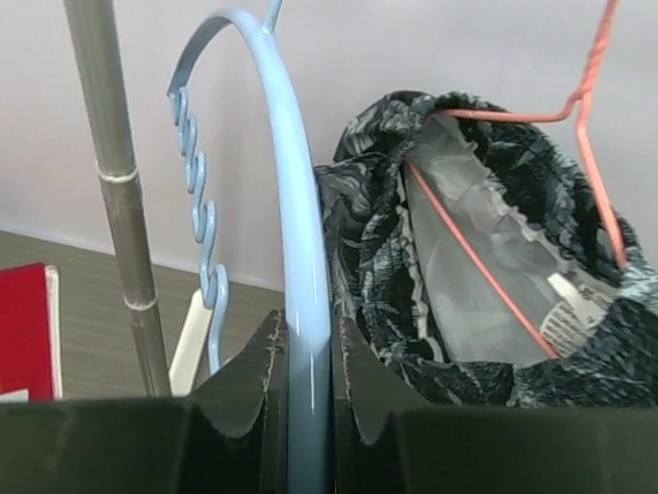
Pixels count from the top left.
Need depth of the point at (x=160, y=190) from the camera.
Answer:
25.3 inches.
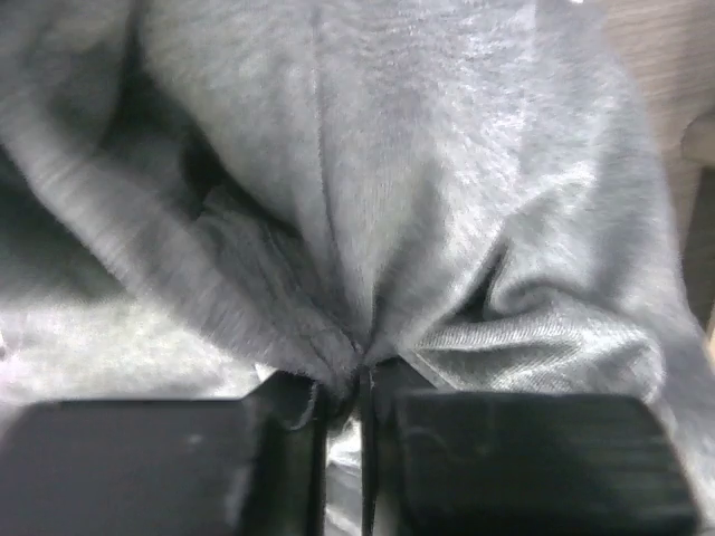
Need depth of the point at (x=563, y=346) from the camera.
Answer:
5.3 inches.
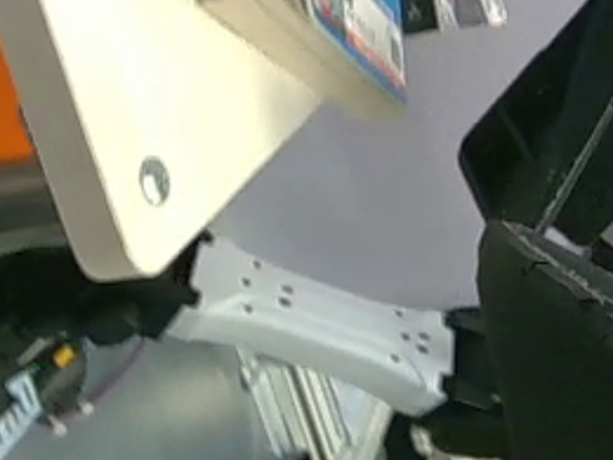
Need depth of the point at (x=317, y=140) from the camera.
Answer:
34.9 inches.
